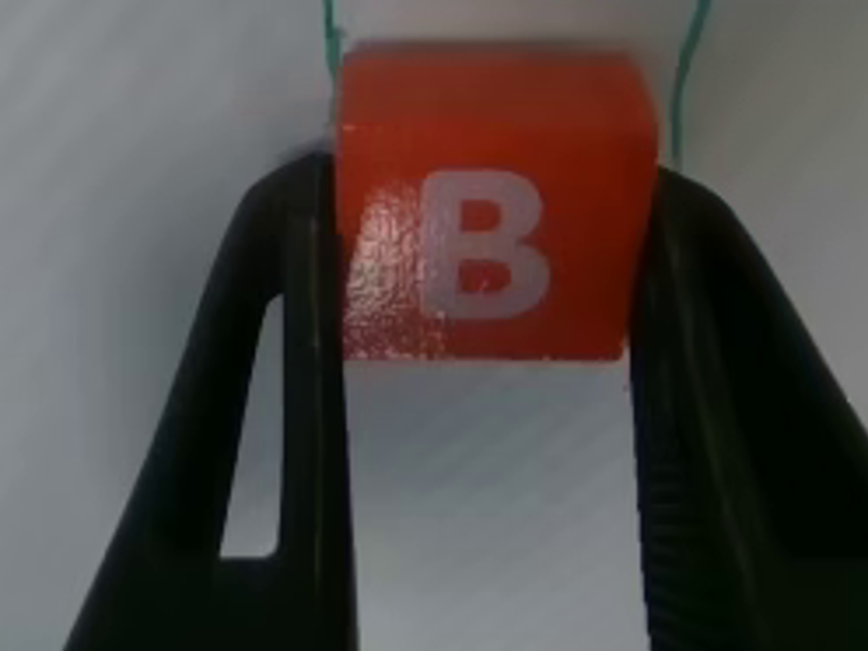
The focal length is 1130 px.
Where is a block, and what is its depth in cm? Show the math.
Pixel: (495, 138)
Edges: (337, 201), (649, 201)
Size in the image = 649 - 337 = 312 px
Real size ≈ 3.0 cm
Distance = focal length * real size / size in the image = 1130 * 3.0 / 312 = 10.9 cm
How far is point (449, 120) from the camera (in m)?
0.106
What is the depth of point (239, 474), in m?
0.147
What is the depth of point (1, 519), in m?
0.148
